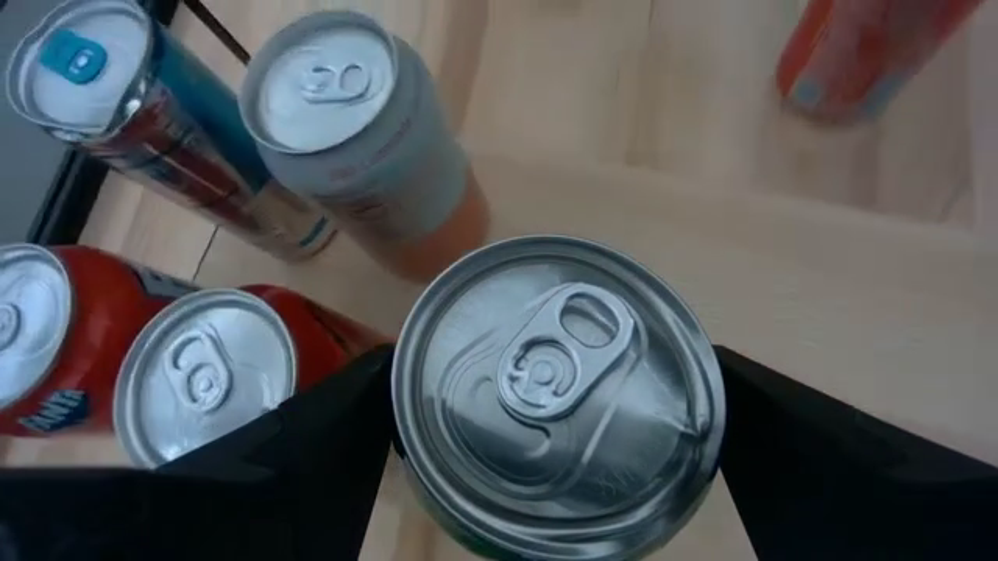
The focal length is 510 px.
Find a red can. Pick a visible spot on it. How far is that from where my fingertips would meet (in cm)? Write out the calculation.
Where the fingertips would meet: pixel (549, 374), depth: about 11.0 cm
Red can: pixel (81, 298), depth: about 15.4 cm
Ahead = object depth - fingertip depth = 15.4 - 11.0 = 4.4 cm
Right of the fingertips: about -14.0 cm
Down from the fingertips: about -1.5 cm
Distance = sqrt(ahead^2 + right^2 + down^2) = sqrt(4.4^2 + (-14.0)^2 + (-1.5)^2) = 14.8 cm
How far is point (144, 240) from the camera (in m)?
0.36
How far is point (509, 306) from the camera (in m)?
0.10
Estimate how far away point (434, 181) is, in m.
0.19
